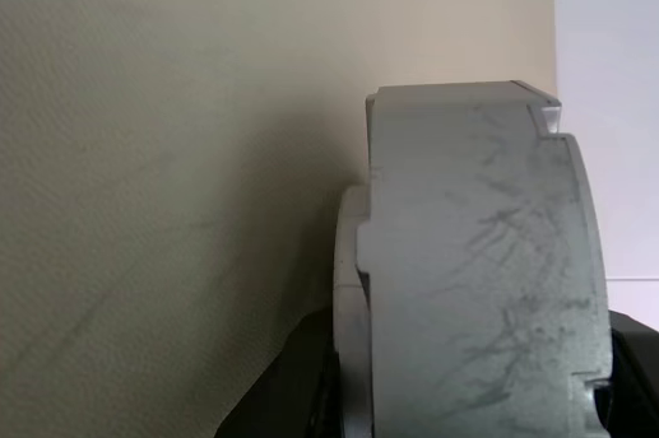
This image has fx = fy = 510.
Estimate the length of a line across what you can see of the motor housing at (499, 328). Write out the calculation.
True size ≈ 3.8 cm
Opposite edges: (334, 328), (609, 328)
Apparent size = 609 − 334 = 275 px
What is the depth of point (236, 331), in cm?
9.3
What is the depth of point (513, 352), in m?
0.06
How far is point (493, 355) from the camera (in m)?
0.06
